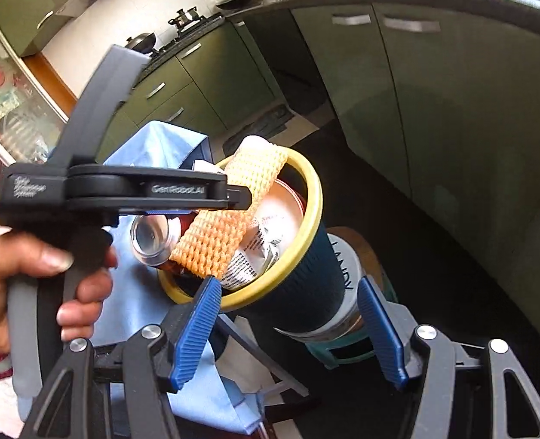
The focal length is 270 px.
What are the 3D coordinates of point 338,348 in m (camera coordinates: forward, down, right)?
(0.586, 0.322, 0.164)

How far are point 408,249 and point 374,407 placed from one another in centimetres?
51.4

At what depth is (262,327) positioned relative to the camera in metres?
0.901

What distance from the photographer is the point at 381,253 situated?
32.44 inches

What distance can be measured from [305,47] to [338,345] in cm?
91.4

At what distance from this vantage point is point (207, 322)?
99 millimetres

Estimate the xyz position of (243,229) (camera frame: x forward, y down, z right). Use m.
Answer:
(0.215, 0.008, -0.021)

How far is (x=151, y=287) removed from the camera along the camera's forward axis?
0.263 metres

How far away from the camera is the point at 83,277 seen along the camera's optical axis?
0.390ft

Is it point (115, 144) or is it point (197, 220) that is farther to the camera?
point (115, 144)

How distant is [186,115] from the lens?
1.589 m

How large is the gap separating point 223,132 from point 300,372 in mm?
1546

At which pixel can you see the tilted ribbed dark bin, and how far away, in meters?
[308,277], 0.292 meters

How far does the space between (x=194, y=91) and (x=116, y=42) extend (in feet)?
2.947

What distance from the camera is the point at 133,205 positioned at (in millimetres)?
107

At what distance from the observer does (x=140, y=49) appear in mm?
1326

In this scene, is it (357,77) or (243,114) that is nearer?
(357,77)

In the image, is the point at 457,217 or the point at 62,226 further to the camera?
the point at 457,217
